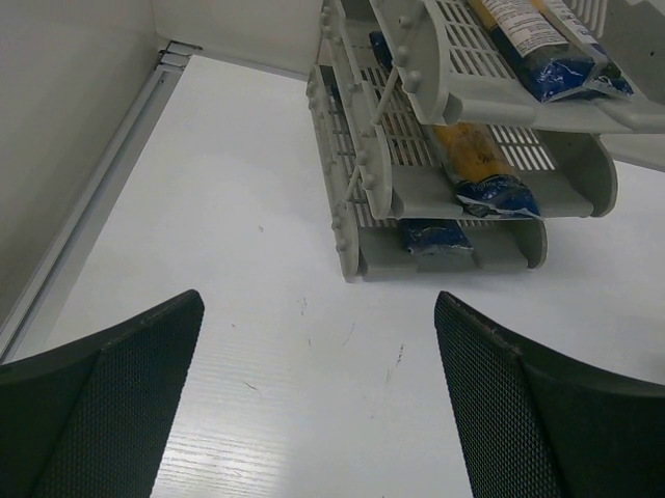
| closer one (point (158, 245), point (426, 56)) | Point (426, 56) |
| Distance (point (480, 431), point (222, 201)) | 16 inches |
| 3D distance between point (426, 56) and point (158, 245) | 12 inches |
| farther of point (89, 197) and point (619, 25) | Point (89, 197) |
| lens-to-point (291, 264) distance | 17 inches |
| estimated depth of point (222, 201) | 18 inches |
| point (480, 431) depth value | 4 inches |
